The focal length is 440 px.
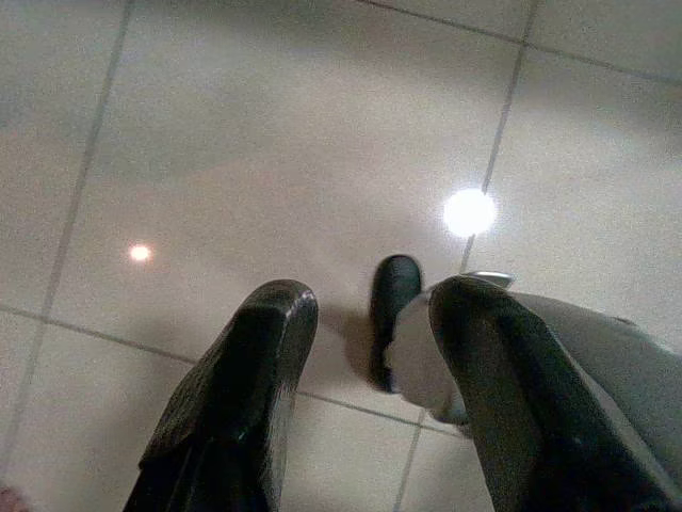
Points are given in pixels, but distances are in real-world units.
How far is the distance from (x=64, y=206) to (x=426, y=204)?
1.744 feet

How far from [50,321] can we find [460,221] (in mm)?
623

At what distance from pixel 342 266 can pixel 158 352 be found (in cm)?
29.8

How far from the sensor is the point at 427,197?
2.085ft

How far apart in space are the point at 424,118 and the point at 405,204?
0.13 meters

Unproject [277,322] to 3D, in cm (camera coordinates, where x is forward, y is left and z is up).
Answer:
(7.4, 1.2, -1.1)

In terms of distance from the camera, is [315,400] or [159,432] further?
[315,400]

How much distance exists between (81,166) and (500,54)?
0.63 metres

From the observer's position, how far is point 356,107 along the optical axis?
62.6 centimetres

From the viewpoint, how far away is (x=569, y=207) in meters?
0.64

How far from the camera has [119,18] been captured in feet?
2.04

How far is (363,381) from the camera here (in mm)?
638

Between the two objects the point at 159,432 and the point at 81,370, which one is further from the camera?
the point at 81,370

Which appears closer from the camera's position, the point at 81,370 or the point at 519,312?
the point at 519,312

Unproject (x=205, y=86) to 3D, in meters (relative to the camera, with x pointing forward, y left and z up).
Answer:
(0.623, 0.202, 0.243)

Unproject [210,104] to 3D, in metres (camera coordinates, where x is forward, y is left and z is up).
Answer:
(0.623, 0.194, 0.218)

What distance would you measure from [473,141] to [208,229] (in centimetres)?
40.8

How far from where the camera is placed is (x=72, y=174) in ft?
2.07

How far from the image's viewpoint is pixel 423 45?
61.8 centimetres

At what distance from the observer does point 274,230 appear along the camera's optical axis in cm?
63.4

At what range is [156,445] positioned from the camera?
0.06 metres
